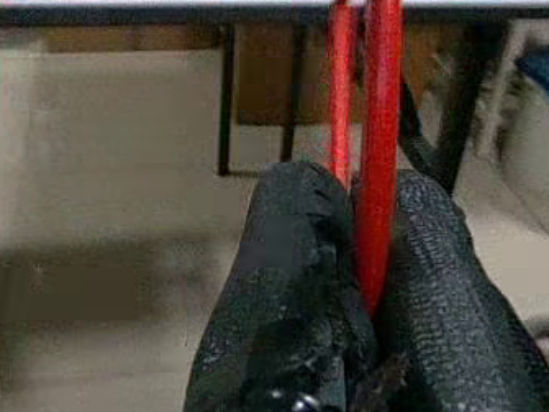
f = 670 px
Find the depth of the point at [333, 338].
=> 6.2 cm
Camera-to-point at [349, 358] range?
=> 6.3 cm
The point at [467, 358] is less than 11 cm from camera, true? Reply YES or NO.
=> YES
Give me the range from the camera to the point at [238, 288].
=> 6.9 cm
Tell me the distance from the camera to the point at [412, 237].
=> 7.3 cm
I'd like the distance from the camera to the point at [539, 384].
=> 6.1 cm
What distance separates the point at [344, 311] from the camera?
=> 6.5 cm
From the point at [344, 311], how far is the point at [349, 358]?
=> 0.5 cm
